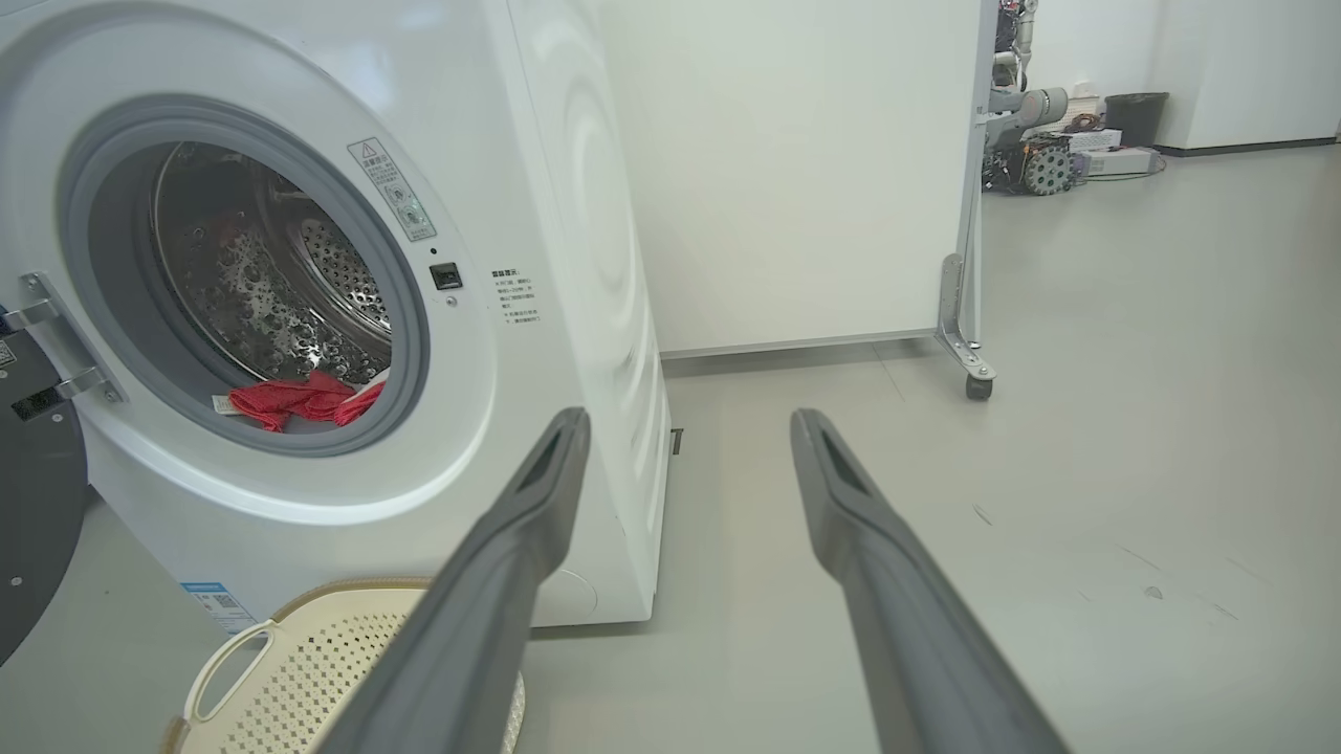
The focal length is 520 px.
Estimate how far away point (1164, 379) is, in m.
0.890
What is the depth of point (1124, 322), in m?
1.083
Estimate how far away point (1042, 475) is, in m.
0.746
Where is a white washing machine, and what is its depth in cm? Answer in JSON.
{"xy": [567, 209], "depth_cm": 44.0}
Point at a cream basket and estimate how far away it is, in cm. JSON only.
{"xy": [303, 669], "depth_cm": 55.7}
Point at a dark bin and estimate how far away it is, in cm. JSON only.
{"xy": [1138, 114], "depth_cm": 204.3}
